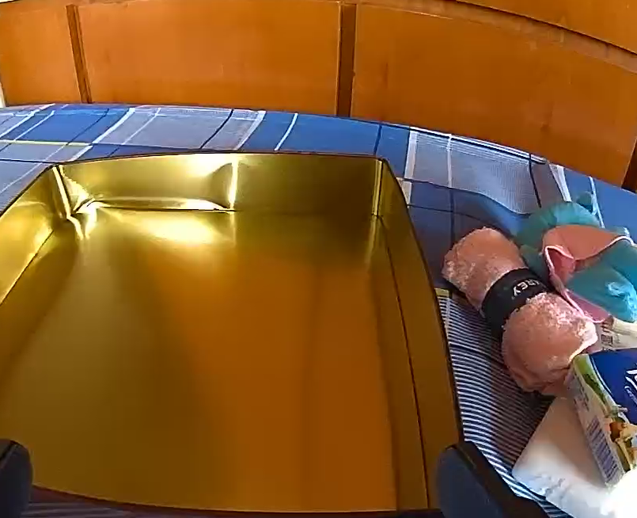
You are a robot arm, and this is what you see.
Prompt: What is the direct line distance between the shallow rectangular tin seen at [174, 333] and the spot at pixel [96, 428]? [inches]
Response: roughly 3.0 in

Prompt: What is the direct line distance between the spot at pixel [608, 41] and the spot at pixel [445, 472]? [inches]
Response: roughly 21.3 in

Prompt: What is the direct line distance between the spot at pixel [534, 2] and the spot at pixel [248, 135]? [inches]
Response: roughly 14.0 in

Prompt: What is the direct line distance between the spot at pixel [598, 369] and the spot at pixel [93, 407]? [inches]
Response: roughly 10.3 in

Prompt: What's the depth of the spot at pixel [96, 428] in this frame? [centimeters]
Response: Roughly 21.6 cm.

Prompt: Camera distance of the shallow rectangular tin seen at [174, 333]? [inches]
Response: Depth: 10.8 in.

